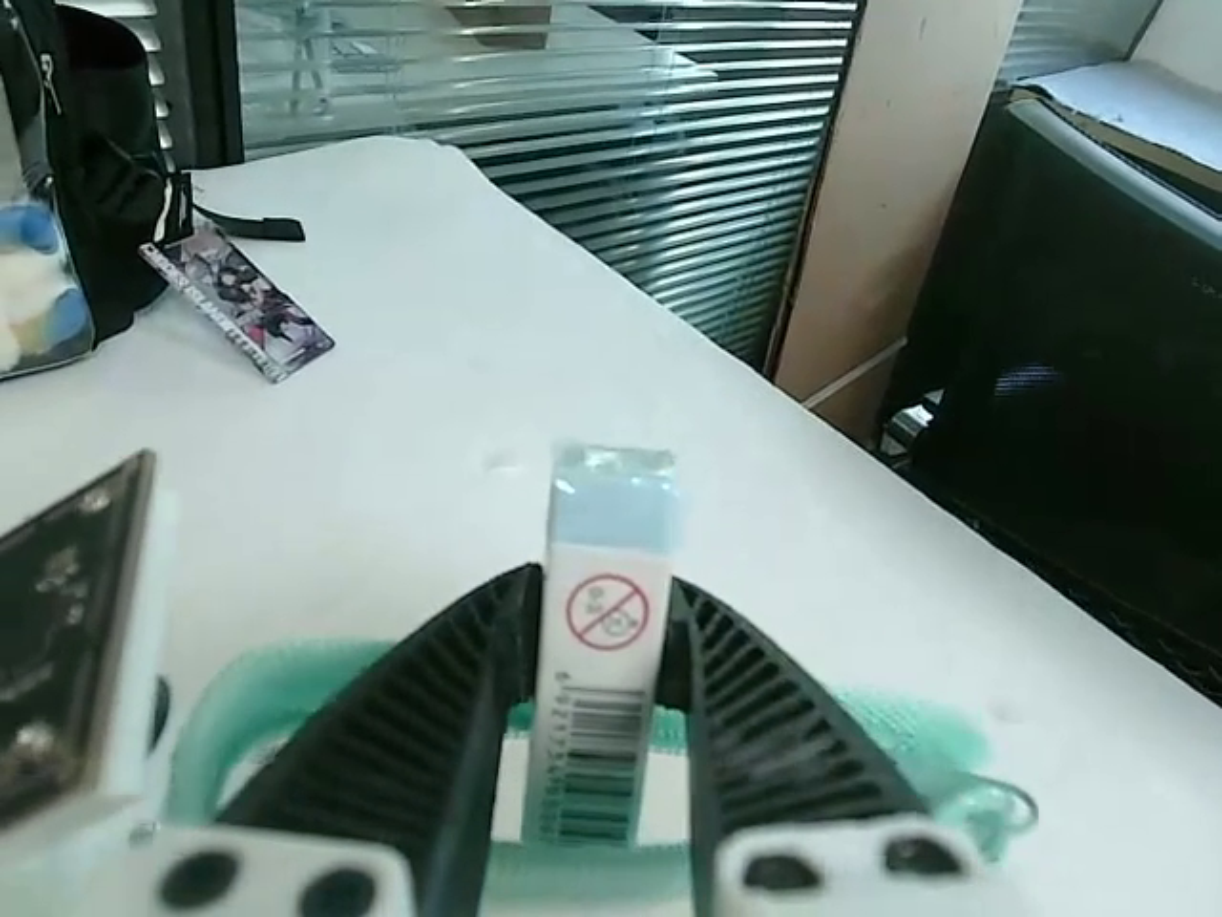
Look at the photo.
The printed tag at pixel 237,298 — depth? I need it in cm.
45.5 cm.

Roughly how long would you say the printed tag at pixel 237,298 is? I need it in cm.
8.9 cm.

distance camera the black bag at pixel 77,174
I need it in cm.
38.9 cm.

